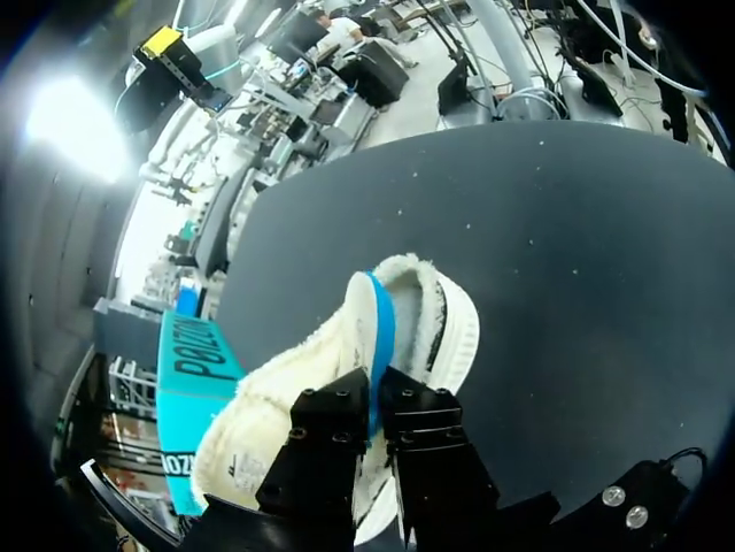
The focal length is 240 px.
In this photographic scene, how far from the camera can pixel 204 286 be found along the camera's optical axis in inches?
41.78

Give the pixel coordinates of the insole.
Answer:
(379,328)

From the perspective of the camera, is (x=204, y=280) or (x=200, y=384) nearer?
(x=200, y=384)

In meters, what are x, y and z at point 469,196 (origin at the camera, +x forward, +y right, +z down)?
(0.176, 0.076, -0.070)

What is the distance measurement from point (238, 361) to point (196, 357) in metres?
0.083

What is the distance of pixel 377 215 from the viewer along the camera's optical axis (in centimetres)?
23.9

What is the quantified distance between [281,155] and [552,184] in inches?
124.83

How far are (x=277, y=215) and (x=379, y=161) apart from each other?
0.256m

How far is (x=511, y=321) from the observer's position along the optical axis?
0.132m

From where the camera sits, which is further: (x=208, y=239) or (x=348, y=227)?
(x=208, y=239)

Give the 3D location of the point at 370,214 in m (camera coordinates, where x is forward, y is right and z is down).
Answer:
(0.247, -0.004, -0.071)

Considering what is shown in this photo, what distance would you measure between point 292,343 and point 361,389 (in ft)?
0.695

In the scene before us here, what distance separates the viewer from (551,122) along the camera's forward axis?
13.4cm

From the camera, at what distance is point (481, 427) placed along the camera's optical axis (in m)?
0.122

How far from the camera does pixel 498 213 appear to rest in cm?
15.6

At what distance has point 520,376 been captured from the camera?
0.118 m

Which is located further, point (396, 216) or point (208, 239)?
point (208, 239)

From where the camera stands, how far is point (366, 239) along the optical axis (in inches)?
9.39
